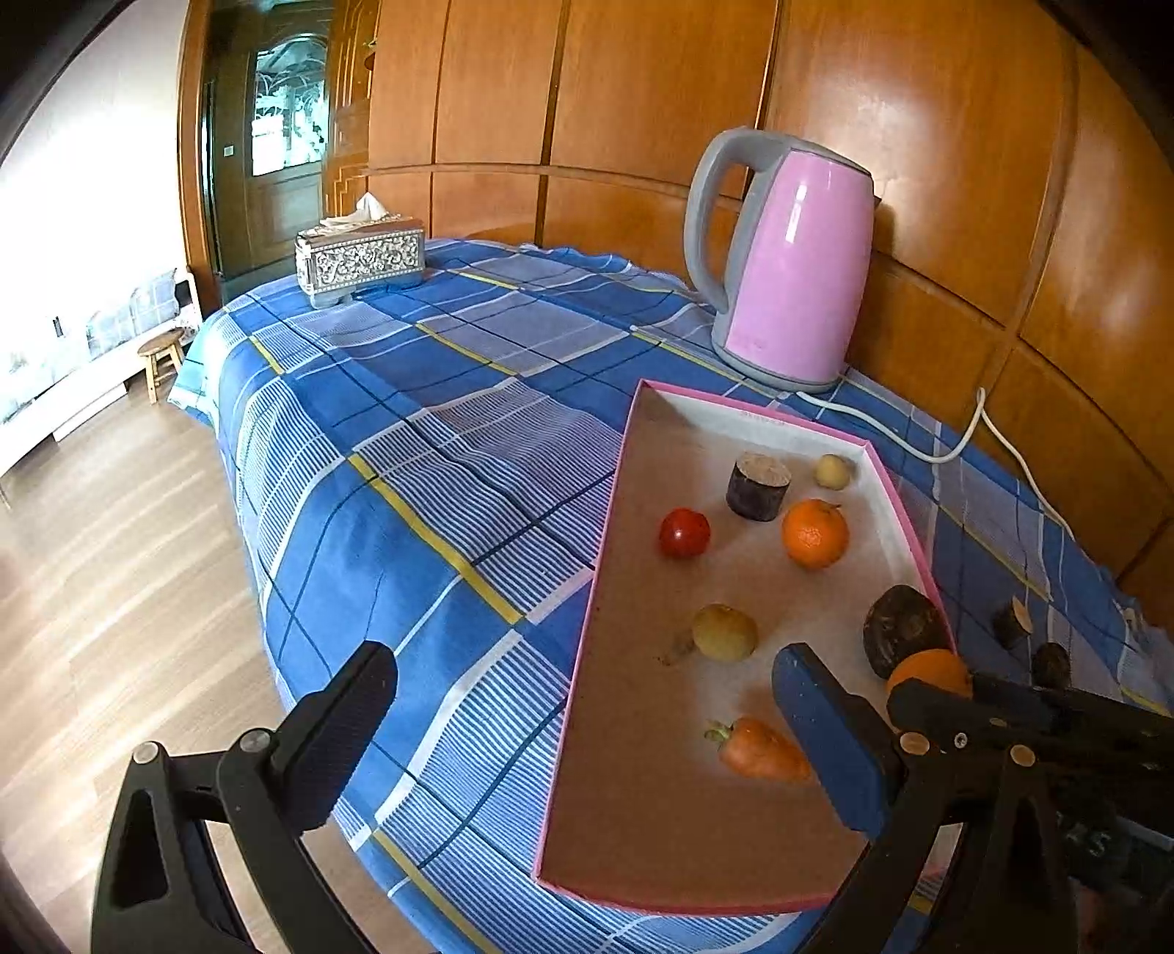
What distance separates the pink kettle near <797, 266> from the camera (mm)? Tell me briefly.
The pink kettle near <797, 266> lies at roughly 315 mm from the camera.

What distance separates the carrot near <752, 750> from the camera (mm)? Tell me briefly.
The carrot near <752, 750> lies at roughly 135 mm from the camera.

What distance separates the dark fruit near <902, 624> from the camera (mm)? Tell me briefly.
The dark fruit near <902, 624> lies at roughly 173 mm from the camera.

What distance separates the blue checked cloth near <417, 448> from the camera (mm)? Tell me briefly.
The blue checked cloth near <417, 448> lies at roughly 266 mm from the camera.

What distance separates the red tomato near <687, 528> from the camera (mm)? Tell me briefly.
The red tomato near <687, 528> lies at roughly 211 mm from the camera.

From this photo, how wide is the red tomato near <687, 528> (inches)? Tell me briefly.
The red tomato near <687, 528> is roughly 1.0 in across.

